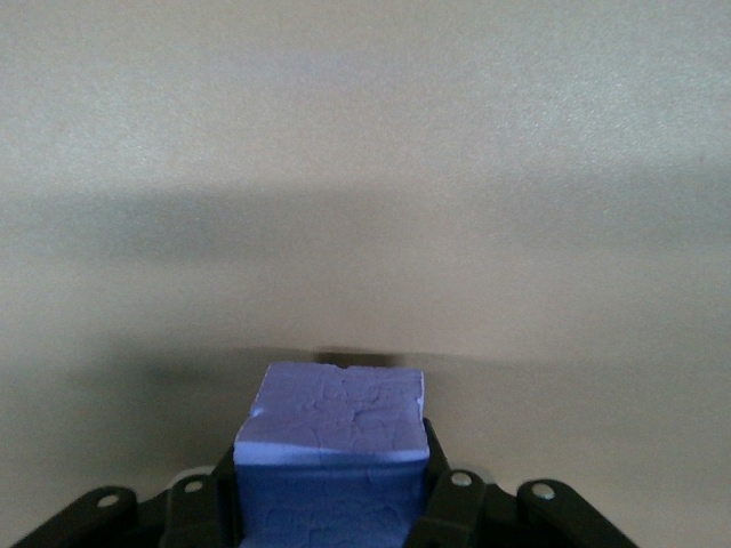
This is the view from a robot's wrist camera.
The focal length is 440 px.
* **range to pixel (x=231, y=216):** 7.2 inches.
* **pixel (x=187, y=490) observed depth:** 4.3 inches.
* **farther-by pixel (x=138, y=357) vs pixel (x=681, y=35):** 1.8 inches.
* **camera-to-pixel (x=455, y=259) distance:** 7.2 inches.
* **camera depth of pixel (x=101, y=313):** 7.8 inches.
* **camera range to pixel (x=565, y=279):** 7.1 inches.
